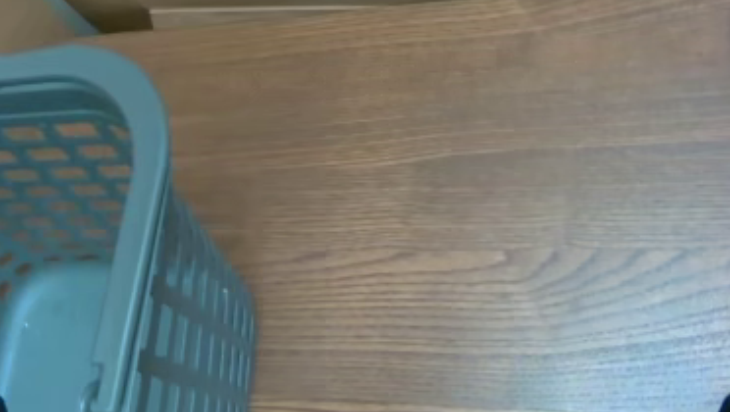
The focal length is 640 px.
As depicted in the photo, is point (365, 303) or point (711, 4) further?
point (711, 4)

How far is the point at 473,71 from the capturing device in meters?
0.59

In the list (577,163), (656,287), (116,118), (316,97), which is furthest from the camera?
(316,97)

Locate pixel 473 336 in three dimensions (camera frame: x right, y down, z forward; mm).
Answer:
(83, 101, 498)

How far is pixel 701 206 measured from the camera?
1.659ft

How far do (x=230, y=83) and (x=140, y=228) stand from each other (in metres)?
0.40

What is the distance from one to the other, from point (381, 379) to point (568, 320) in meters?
0.15

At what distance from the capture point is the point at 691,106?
53.7 centimetres

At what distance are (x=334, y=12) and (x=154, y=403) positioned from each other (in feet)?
1.49

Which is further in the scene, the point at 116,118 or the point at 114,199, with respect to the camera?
the point at 114,199

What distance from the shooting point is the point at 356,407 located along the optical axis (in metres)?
0.49

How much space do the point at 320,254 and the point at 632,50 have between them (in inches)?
12.75

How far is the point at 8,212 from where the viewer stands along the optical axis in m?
0.46

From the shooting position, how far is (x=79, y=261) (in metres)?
0.56

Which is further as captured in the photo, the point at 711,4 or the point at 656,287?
the point at 711,4

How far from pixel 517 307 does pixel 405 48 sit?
0.872 ft

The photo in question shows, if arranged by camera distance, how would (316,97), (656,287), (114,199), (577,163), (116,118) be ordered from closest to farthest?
(116,118)
(114,199)
(656,287)
(577,163)
(316,97)

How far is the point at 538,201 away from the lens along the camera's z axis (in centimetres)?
53.0

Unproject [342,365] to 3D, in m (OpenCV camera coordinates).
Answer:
(-0.019, 0.127, 0.507)

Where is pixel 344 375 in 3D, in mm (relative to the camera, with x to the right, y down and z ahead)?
(-17, 134, 504)

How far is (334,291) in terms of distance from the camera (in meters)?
0.53

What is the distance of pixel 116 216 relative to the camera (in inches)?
18.47

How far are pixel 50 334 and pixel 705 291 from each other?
54.2cm
